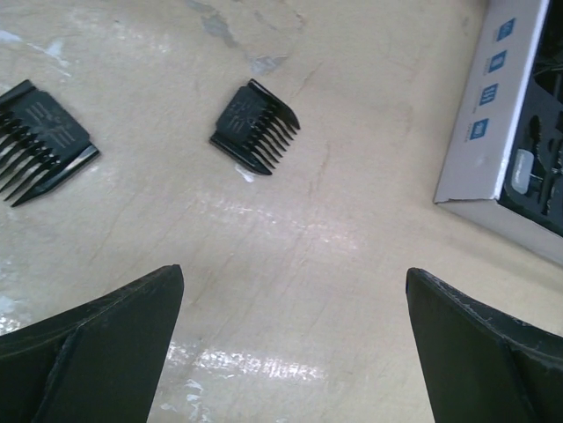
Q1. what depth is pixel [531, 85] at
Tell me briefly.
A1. In this image, the depth of pixel [531, 85] is roughly 26.4 centimeters.

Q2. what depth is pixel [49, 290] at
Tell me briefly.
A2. In this image, the depth of pixel [49, 290] is roughly 21.6 centimeters.

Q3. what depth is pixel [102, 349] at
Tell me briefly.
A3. In this image, the depth of pixel [102, 349] is roughly 9.5 centimeters.

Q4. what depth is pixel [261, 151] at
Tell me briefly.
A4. In this image, the depth of pixel [261, 151] is roughly 24.9 centimeters.

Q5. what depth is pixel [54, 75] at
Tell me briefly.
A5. In this image, the depth of pixel [54, 75] is roughly 21.8 centimeters.

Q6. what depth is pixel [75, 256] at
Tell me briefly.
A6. In this image, the depth of pixel [75, 256] is roughly 22.0 centimeters.

